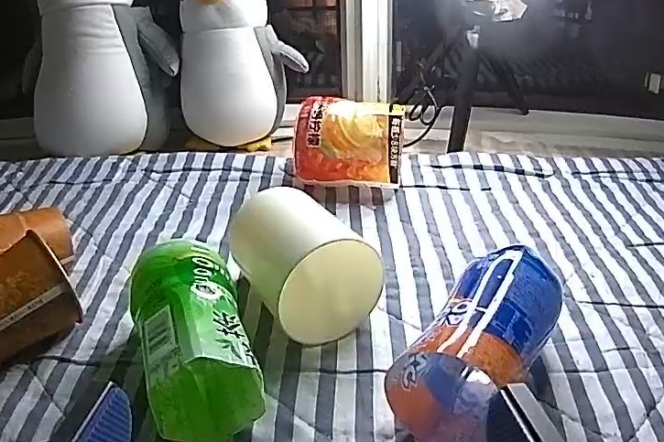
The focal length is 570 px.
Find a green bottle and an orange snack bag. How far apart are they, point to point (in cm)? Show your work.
Green bottle: at (198, 340), depth: about 27.2 cm
Orange snack bag: at (348, 141), depth: about 50.4 cm
Gap in the image plane: about 16.6 cm
Depth gap = 50.4 - 27.2 = 23.2 cm
Straight-line distance = sqrt(gap in the image plane^2 + depth gap^2) = sqrt(16.6^2 + 23.2^2) = 28.5 cm
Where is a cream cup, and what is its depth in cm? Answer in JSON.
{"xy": [307, 278], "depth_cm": 33.1}
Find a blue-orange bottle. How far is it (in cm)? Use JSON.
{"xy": [473, 340], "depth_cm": 26.2}
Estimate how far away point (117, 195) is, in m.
0.556
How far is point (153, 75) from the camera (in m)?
0.649
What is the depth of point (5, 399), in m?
0.312
